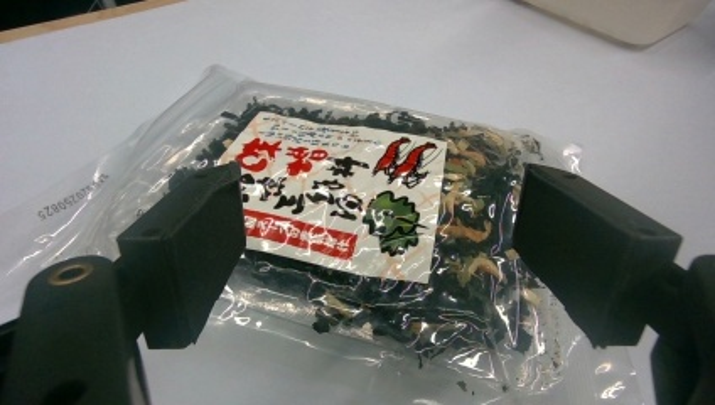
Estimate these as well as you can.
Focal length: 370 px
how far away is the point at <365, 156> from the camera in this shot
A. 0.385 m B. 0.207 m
B
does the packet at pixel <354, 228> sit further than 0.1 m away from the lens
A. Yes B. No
A
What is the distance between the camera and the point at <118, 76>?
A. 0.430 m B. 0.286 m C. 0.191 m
B
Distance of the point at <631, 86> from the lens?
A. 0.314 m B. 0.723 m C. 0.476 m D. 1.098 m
A
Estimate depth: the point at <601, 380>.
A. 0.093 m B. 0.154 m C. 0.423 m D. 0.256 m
B
